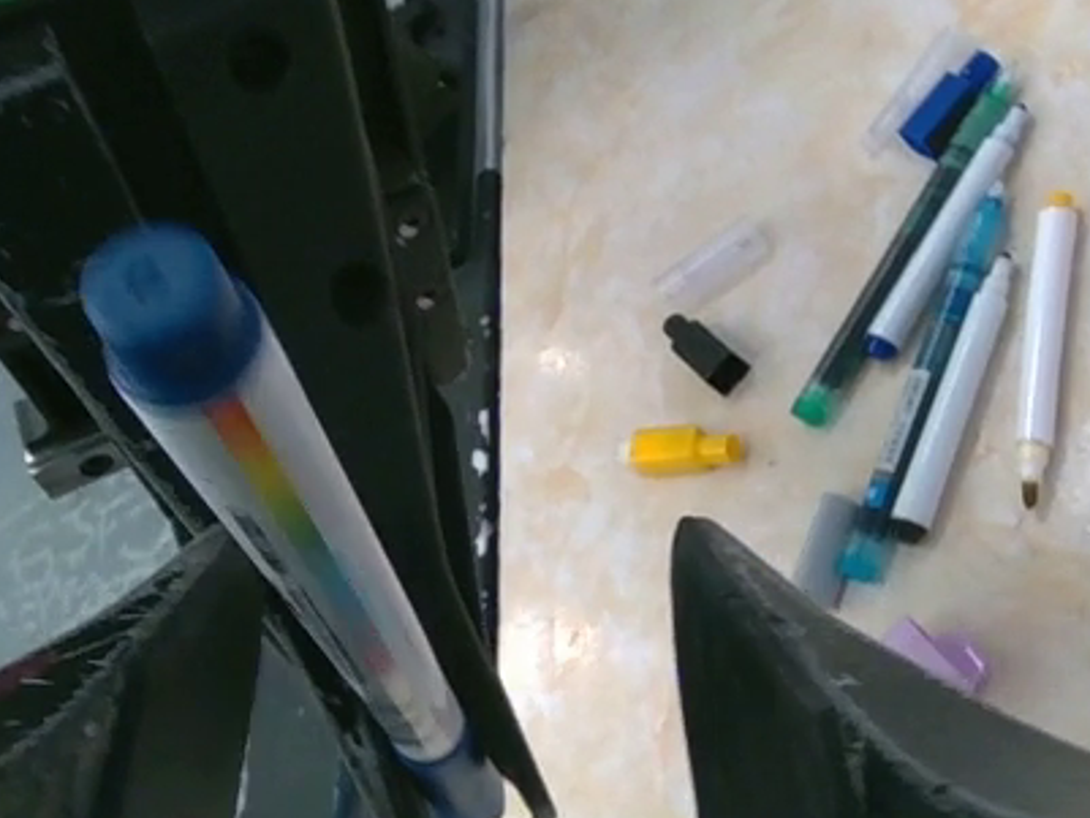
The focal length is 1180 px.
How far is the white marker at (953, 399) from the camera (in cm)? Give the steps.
True size ~ 8.2 cm
Endpoints: (903, 538), (1006, 257)
Size in pixels = sqrt((1006 - 903)**2 + (538 - 257)**2) = 299 px
Distance from the camera = focal length * true size / size in pixels = 1180 * 8.2 / 299 = 32.4 cm
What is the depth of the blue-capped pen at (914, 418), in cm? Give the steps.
True size ~ 12.0 cm
Endpoints: (858, 579), (998, 182)
Size in pixels = sqrt((998 - 858)**2 + (579 - 182)**2) = 421 px
Distance from the camera = focal length * true size / size in pixels = 1180 * 12.0 / 421 = 33.6 cm
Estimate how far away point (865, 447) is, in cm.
33.1
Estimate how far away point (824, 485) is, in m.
0.335
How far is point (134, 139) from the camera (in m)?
0.139
